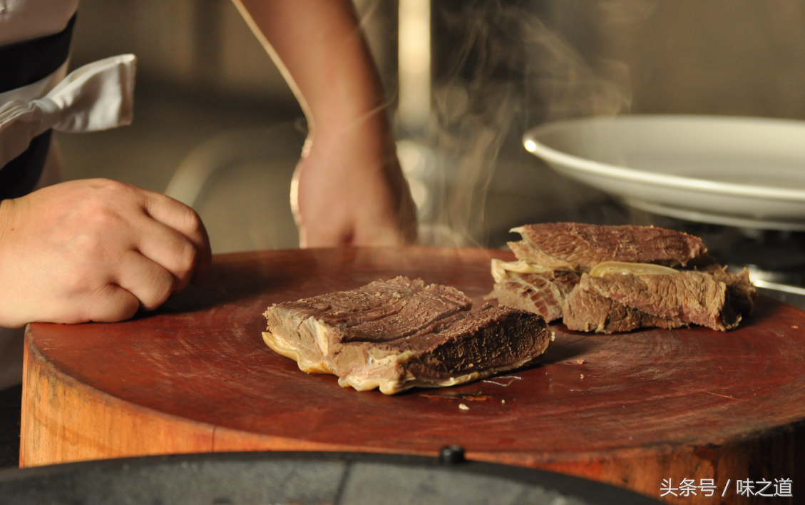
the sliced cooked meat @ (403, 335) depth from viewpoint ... 21.7 inches
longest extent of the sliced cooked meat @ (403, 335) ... 5.3 inches
